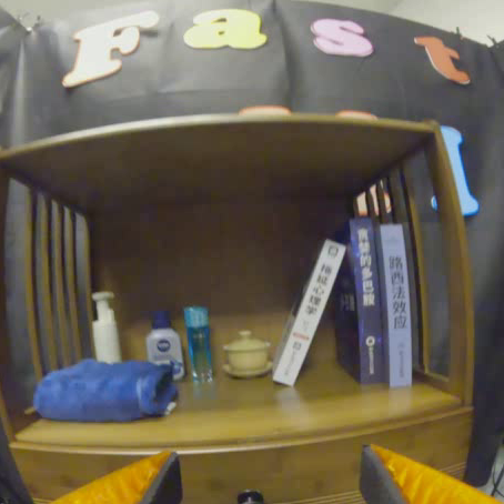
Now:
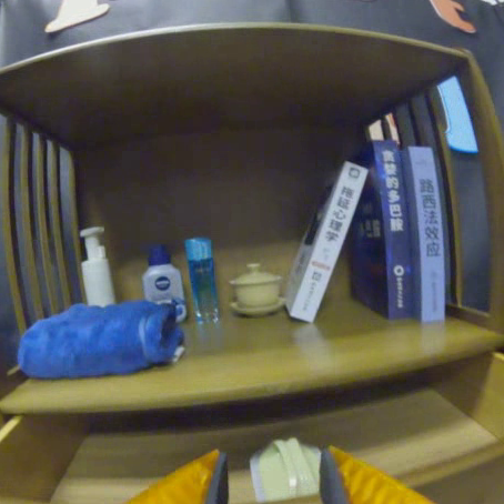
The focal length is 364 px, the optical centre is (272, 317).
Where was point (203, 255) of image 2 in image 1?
[200, 323]
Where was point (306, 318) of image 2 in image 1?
[287, 382]
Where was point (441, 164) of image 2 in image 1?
[411, 241]
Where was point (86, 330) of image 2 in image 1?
[93, 383]
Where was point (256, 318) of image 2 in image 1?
[246, 379]
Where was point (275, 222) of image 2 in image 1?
[270, 288]
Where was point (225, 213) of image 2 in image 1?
[223, 281]
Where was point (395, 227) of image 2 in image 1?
[367, 301]
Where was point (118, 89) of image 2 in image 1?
[126, 169]
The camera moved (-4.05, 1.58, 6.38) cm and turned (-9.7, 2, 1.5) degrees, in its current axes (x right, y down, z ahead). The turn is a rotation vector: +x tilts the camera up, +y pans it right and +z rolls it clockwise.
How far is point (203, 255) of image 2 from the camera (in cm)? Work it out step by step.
Same point in image 1: (200, 323)
Lens distortion: too large to triangulate
Depth by eye ≈ 53.9 cm
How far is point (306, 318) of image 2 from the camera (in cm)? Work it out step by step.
Same point in image 1: (287, 382)
Lens distortion: too large to triangulate
Depth by eye ≈ 49.6 cm
